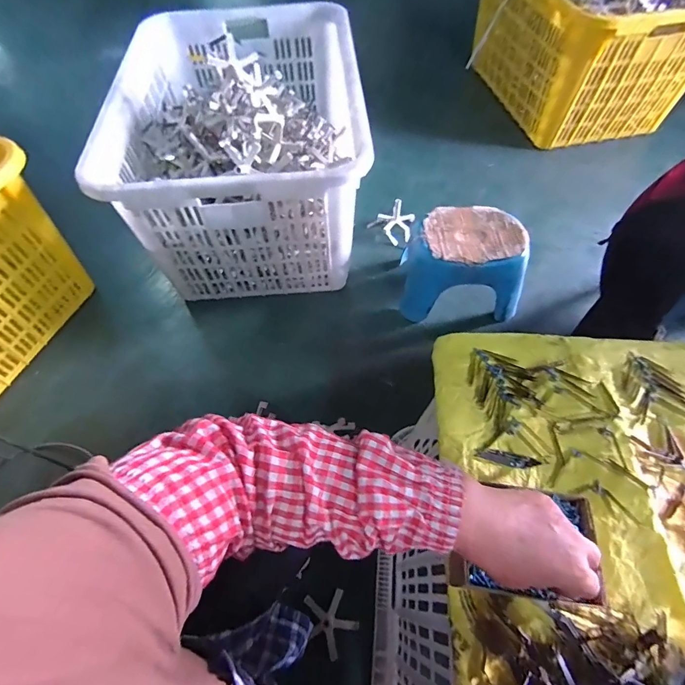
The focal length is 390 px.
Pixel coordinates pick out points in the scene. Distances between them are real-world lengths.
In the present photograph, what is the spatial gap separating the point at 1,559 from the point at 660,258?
985mm

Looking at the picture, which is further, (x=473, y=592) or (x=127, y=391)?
(x=127, y=391)

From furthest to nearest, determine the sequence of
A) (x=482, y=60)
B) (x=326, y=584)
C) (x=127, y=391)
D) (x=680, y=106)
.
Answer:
(x=482, y=60) → (x=680, y=106) → (x=127, y=391) → (x=326, y=584)

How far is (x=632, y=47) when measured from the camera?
1.197 meters

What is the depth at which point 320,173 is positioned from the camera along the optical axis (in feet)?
2.490

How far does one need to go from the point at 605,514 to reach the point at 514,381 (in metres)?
0.173

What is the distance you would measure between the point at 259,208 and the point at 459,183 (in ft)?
2.763

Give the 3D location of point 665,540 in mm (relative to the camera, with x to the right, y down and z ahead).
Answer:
(340, 210, 403)

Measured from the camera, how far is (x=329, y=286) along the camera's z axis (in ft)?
3.565

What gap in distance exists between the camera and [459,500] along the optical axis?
0.942 feet

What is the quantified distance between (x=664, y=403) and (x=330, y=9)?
1.312m

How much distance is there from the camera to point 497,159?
58.02 inches

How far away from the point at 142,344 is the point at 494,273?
89.1 cm

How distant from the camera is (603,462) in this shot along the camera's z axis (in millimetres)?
436

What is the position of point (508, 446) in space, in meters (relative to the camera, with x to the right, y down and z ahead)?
(0.197, 0.125, 0.462)

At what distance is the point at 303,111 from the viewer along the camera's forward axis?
46.36 inches

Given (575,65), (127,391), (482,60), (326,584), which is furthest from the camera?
(482,60)

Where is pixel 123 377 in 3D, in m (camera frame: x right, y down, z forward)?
(-0.557, 0.091, 0.986)

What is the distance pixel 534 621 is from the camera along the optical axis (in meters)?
0.371

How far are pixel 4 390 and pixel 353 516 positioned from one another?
3.449 feet

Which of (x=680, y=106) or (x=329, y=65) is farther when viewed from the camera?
(x=680, y=106)

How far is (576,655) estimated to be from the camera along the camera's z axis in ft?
1.132

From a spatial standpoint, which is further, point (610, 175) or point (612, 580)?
point (610, 175)
